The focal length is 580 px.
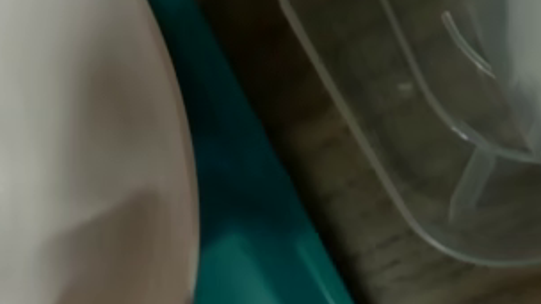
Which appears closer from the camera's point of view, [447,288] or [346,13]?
[346,13]

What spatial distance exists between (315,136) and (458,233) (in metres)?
0.037

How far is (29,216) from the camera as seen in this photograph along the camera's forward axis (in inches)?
4.70

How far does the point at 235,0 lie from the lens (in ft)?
0.357

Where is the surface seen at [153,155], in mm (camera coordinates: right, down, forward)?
(-23, 1, 112)

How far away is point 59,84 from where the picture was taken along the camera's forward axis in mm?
110

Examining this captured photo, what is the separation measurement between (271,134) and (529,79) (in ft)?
0.155

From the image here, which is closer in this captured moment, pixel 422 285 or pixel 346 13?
pixel 346 13

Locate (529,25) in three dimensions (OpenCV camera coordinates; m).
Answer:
(0.044, -0.022, 0.105)

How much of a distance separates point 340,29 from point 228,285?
0.060 meters

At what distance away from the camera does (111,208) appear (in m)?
0.118

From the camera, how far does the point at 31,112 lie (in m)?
0.112

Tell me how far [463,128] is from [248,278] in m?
0.054

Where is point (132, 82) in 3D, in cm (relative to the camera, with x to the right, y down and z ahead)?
(-2.6, -1.3, 10.8)

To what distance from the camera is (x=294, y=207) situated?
118 mm

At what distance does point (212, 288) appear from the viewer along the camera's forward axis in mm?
129

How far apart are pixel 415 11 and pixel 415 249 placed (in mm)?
50

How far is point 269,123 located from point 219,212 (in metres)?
0.022

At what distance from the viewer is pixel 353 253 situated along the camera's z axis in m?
0.128

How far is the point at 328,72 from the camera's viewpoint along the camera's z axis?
114 millimetres

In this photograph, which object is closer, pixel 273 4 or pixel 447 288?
pixel 273 4
